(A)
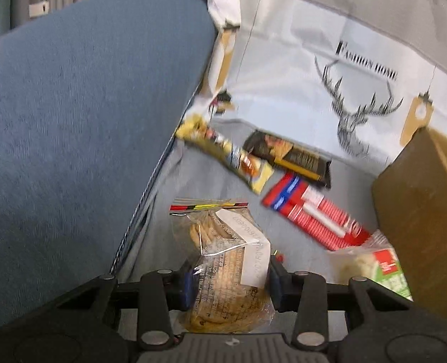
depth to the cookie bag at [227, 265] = 12 cm
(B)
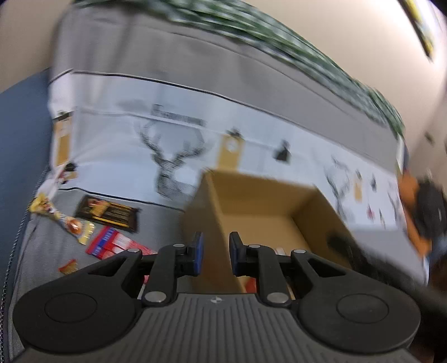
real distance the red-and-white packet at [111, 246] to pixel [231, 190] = 23 cm
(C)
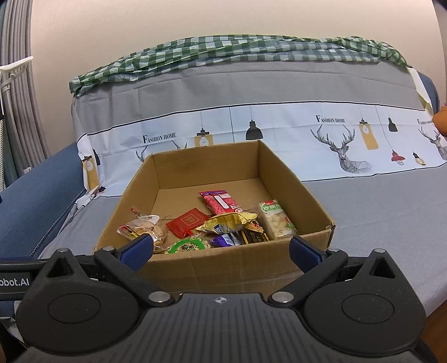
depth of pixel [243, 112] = 67 cm
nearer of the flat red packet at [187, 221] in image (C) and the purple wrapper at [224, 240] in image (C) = the purple wrapper
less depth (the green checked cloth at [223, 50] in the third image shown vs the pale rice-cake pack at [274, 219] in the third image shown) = the pale rice-cake pack
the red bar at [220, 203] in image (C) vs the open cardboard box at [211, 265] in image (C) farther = the red bar
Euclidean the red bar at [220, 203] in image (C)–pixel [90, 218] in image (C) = 37 cm
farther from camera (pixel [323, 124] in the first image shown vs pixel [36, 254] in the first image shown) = pixel [323, 124] in the first image shown
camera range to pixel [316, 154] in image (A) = 34 cm
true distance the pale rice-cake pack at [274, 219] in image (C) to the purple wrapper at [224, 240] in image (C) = 9 cm
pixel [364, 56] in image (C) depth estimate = 62 cm
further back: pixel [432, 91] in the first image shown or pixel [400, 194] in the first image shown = pixel [432, 91] in the first image shown
